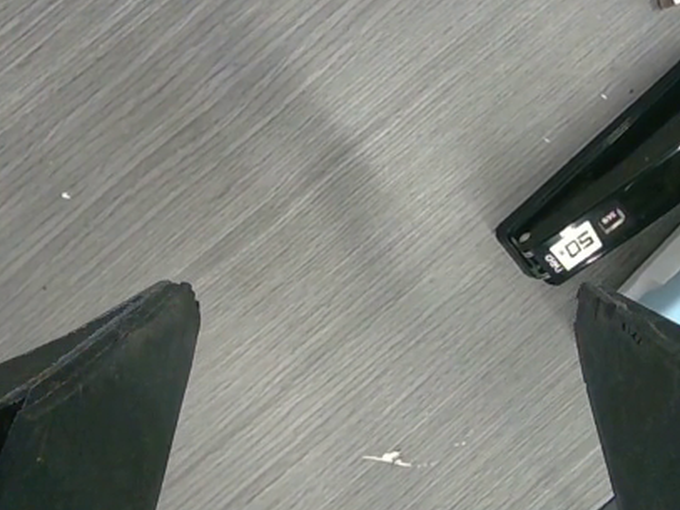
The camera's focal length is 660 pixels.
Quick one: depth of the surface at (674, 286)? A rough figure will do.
29 cm
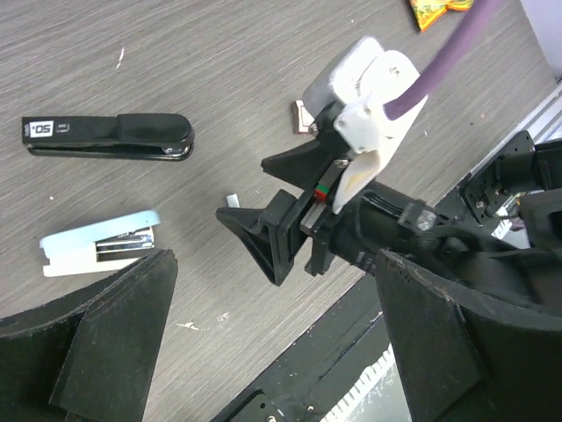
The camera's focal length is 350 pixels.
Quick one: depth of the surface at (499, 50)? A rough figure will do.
60 cm
